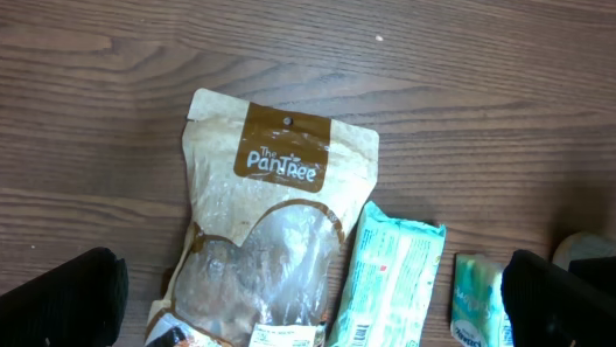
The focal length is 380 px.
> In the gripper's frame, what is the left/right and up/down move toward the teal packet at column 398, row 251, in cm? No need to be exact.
right: 8 centimetres / down: 14 centimetres
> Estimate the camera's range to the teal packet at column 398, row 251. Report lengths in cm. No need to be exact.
about 30 centimetres
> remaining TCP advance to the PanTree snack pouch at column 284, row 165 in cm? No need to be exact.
about 18 centimetres
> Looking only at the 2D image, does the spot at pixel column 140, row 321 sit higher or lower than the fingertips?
lower
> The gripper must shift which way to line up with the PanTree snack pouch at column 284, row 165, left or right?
left
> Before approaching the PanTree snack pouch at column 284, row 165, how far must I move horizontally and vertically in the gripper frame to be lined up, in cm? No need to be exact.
left: 1 centimetre, down: 7 centimetres
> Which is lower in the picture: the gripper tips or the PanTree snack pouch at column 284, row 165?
the gripper tips
